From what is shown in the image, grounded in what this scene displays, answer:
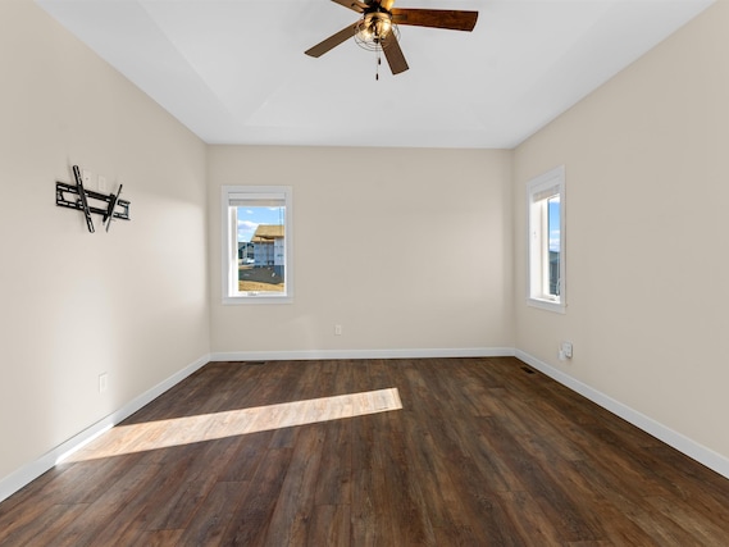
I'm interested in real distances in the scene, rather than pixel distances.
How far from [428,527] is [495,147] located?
4.39 metres

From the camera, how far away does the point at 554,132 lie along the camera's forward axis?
3969mm

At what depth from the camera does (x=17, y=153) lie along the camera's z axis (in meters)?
2.14

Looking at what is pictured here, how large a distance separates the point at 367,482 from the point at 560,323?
268 centimetres

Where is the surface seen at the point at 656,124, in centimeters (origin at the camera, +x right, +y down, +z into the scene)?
(198, -101, 264)

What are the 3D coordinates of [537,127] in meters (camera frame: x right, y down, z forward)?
(1.86, -1.57, 4.22)

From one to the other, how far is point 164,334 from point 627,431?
154 inches

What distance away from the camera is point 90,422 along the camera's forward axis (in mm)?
2711

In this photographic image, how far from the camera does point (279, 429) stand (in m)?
2.84

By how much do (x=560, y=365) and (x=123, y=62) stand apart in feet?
14.9

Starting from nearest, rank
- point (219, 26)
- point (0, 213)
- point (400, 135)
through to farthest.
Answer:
1. point (0, 213)
2. point (219, 26)
3. point (400, 135)

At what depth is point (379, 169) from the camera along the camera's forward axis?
16.2ft

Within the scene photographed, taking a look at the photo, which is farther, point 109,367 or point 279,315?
point 279,315

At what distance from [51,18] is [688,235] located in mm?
4095

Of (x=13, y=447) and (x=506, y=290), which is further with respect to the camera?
(x=506, y=290)

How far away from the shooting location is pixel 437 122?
419 centimetres

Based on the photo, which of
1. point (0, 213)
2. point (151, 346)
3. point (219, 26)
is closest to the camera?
point (0, 213)

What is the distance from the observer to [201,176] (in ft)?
15.4

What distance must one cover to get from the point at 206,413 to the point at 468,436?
2.04 meters

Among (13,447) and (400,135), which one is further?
(400,135)

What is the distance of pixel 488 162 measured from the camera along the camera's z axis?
4.98 metres

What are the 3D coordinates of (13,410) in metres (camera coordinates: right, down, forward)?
(-1.84, 0.72, 2.10)

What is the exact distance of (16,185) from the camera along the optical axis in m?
2.13
